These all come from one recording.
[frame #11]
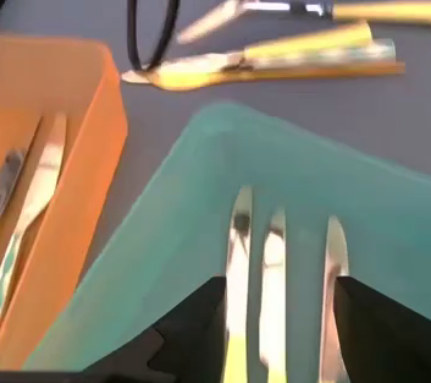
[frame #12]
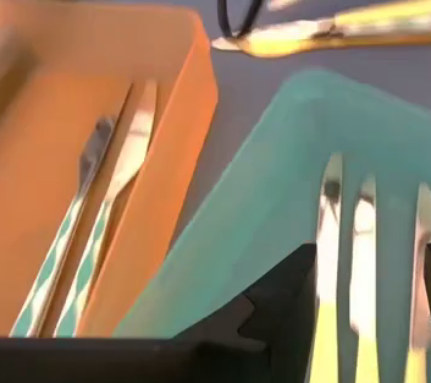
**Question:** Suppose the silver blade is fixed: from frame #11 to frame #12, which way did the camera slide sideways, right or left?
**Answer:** Left.

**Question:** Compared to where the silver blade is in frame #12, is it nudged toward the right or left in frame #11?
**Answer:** Left.

